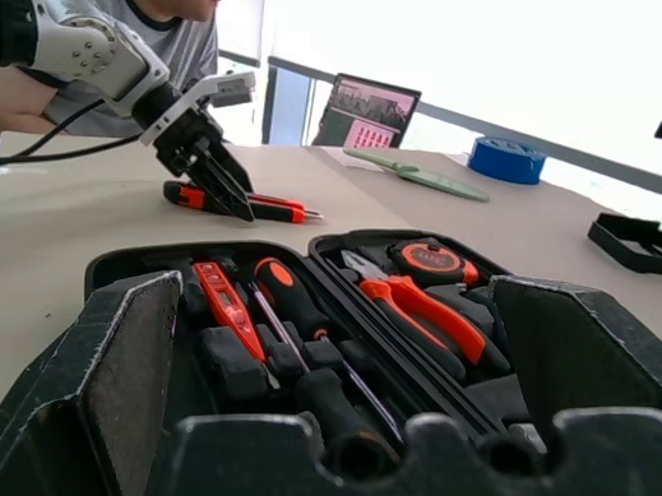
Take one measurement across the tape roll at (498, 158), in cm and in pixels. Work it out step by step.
Real size ≈ 11.1 cm
Edges: (473, 151), (541, 170)
Apparent size = √((541 - 473)² + (170 - 151)²) = 71 px
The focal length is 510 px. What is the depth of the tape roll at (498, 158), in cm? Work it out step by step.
Depth = focal length × real size / apparent size = 510 × 11.1 / 71 = 79.7 cm
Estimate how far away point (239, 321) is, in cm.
27.9
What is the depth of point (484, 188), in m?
0.756
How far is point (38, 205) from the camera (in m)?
0.442
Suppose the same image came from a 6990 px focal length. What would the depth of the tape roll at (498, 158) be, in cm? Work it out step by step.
Depth = focal length × real size / apparent size = 6990 × 11.1 / 71 = 1092.8 cm
